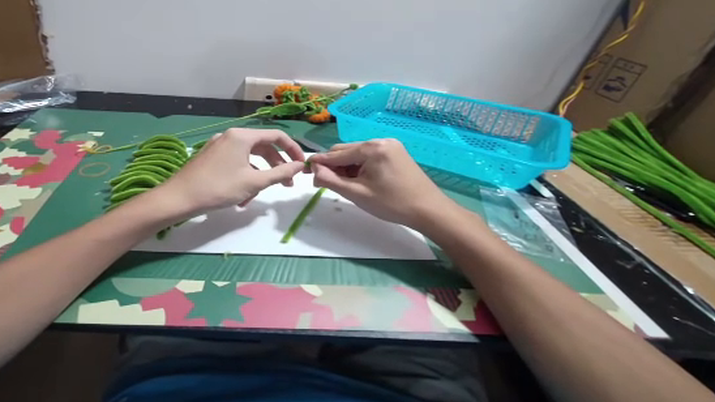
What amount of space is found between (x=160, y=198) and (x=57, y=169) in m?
0.21

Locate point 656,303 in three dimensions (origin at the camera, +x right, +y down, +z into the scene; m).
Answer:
(0.235, 0.101, 0.444)

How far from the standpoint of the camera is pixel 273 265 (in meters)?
0.37

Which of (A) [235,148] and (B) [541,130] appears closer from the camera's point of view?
(A) [235,148]

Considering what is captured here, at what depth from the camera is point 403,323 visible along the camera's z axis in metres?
0.35

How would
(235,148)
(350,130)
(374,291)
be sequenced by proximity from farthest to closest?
(350,130), (374,291), (235,148)

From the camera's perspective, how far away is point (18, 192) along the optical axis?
0.37m

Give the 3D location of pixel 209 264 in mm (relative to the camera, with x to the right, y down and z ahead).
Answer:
(-122, 69, 352)

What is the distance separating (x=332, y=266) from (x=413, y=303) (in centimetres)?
6.9

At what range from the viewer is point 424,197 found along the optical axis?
0.37m

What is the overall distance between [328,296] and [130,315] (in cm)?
14.6

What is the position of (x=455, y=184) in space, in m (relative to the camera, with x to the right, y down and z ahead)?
(0.113, -0.031, 0.547)

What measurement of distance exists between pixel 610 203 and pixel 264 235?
0.40 metres

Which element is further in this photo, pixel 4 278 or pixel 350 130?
pixel 350 130

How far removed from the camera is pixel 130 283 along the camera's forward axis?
31.8 centimetres

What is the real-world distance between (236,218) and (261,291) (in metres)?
0.10

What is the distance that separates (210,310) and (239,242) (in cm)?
8.1

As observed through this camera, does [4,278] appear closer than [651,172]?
Yes

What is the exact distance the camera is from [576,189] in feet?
1.90

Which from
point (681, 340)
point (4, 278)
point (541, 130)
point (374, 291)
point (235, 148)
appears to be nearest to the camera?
point (4, 278)

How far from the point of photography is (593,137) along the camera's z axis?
2.191ft

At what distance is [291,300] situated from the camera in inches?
13.58

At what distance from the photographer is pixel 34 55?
0.52m
